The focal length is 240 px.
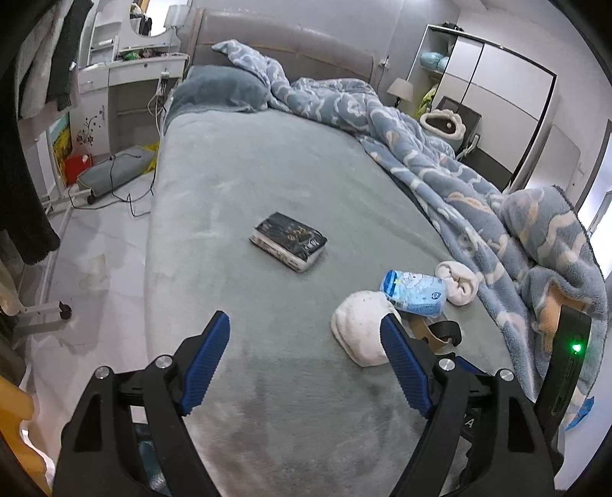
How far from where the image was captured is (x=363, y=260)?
288 mm

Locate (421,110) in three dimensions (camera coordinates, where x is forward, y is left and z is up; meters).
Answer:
(1.936, -1.244, 1.516)

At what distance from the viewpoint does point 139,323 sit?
0.531 metres

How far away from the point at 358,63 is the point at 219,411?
2202mm

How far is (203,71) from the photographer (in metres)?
0.762

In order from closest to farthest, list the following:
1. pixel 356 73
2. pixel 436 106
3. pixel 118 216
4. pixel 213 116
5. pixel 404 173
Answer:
pixel 404 173 < pixel 213 116 < pixel 118 216 < pixel 356 73 < pixel 436 106

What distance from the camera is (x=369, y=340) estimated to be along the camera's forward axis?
16.6cm

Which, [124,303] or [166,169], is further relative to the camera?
[124,303]

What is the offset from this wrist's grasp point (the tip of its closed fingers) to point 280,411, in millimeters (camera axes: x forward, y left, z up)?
(11, 17, -80)

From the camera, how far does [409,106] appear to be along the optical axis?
200.4 cm

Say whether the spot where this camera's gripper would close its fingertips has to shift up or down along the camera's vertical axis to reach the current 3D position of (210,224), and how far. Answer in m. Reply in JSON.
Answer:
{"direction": "up", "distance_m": 0.069}

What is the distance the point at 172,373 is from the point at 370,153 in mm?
739

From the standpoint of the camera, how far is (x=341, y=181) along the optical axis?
1.473ft

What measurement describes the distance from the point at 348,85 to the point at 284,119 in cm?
97.9

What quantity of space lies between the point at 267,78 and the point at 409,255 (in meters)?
1.038

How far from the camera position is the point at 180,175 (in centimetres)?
34.9

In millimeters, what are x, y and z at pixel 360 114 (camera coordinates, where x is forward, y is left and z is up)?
(727, -205, 500)

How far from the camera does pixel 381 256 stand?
11.97 inches

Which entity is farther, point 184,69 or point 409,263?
point 184,69

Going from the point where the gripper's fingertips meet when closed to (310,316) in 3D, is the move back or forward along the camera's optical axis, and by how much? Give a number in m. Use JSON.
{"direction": "forward", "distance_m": 0.080}

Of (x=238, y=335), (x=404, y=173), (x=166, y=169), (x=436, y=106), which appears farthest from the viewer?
(x=436, y=106)

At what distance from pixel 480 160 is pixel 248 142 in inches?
78.90

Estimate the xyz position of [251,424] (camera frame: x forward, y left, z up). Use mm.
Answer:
(131, 37, -121)

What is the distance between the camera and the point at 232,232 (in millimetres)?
269

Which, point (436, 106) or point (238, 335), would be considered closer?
point (238, 335)

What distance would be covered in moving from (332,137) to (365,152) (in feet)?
0.419

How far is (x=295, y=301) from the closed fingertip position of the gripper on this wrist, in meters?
0.089
